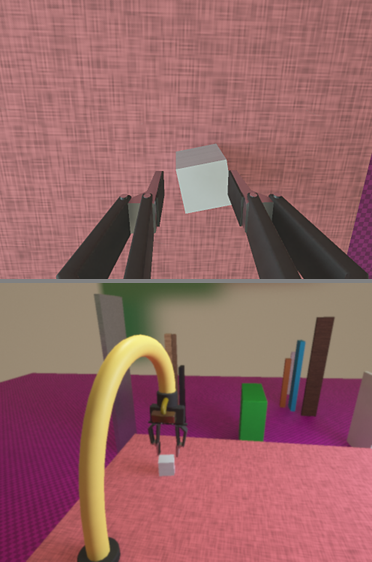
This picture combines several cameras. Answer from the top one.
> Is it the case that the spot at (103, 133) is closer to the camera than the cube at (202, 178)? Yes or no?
no
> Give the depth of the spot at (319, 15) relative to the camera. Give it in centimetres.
roughly 21.1 cm
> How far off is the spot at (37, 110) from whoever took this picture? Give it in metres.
roughly 0.225 m
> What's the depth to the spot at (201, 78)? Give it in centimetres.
roughly 22.4 cm
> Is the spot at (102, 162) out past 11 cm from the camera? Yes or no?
yes
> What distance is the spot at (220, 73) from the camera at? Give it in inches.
roughly 8.8 in
